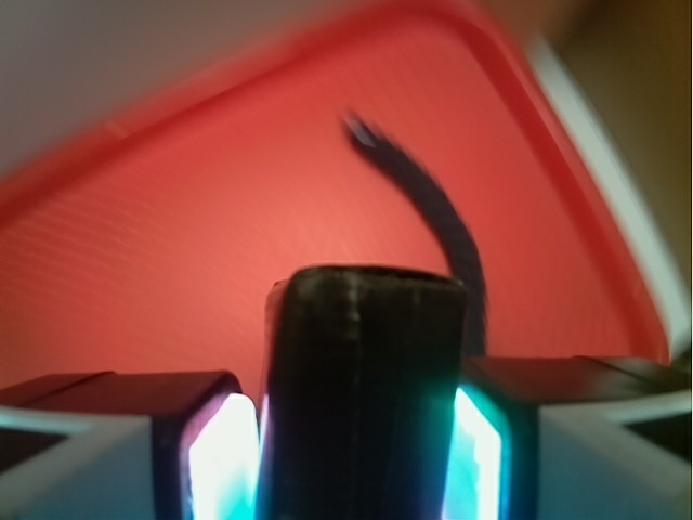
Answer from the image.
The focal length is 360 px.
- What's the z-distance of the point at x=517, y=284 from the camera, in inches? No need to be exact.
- ~8 inches
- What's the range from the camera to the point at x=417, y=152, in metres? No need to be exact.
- ~0.21 metres
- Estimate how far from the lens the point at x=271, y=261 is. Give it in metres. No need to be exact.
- ~0.20 metres
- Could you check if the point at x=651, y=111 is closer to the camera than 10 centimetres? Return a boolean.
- false
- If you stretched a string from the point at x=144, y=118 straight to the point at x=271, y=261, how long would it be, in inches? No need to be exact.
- ~4 inches
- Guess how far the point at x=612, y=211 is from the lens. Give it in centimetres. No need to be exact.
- ~21 centimetres
